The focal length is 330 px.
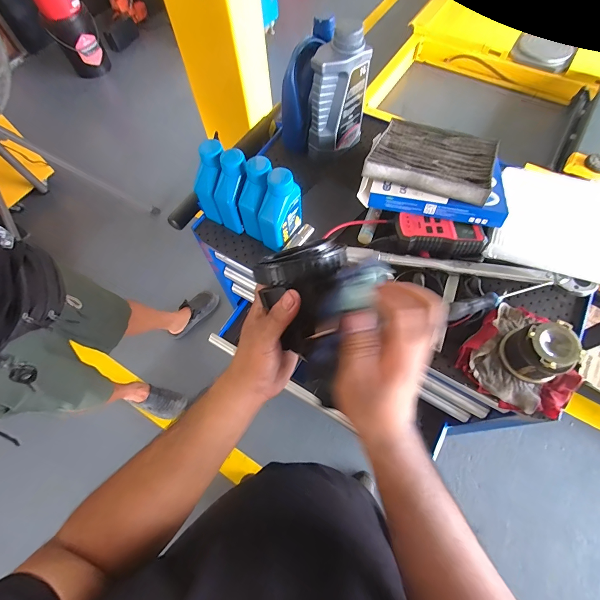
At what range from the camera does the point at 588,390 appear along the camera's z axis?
4.735ft

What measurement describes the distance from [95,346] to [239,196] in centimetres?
78.3

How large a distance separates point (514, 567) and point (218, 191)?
1564 mm

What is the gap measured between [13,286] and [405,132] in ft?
2.763

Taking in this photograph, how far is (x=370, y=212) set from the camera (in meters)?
0.623

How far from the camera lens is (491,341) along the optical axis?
19.51 inches

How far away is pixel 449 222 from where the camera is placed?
572mm

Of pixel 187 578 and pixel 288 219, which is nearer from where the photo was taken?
pixel 187 578

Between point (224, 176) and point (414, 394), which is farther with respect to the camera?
point (224, 176)

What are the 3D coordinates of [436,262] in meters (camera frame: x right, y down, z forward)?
(0.233, -0.064, 0.558)

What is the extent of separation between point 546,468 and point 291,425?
1113mm

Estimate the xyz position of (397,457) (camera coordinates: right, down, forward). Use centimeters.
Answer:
(8.4, 13.7, 28.3)

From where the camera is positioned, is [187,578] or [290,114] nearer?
[187,578]

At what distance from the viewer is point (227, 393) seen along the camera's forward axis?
32.4 cm

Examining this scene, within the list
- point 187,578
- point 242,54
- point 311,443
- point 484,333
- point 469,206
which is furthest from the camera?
point 242,54

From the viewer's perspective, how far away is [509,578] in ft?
3.812

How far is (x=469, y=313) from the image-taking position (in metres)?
0.504

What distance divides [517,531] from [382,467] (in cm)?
133.2

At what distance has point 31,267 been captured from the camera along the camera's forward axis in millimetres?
685

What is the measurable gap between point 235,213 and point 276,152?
0.822 ft

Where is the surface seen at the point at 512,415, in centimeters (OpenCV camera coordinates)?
(33.9, 18.4, 51.9)

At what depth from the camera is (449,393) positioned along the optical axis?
645mm

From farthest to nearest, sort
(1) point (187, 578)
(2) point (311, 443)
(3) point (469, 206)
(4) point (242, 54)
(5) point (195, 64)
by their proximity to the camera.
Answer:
1. (5) point (195, 64)
2. (4) point (242, 54)
3. (2) point (311, 443)
4. (3) point (469, 206)
5. (1) point (187, 578)
